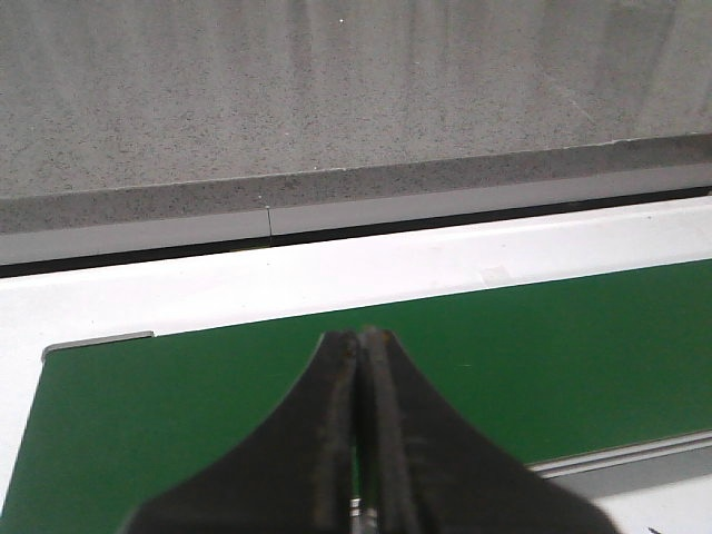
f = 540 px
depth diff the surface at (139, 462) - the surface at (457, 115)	-29 cm.
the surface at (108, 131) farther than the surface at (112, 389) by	21 cm.
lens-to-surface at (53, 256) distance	56 cm.
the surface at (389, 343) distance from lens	11 cm.
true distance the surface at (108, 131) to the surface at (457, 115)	39 cm.
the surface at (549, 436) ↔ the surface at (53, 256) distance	49 cm.
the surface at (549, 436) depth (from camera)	35 cm.
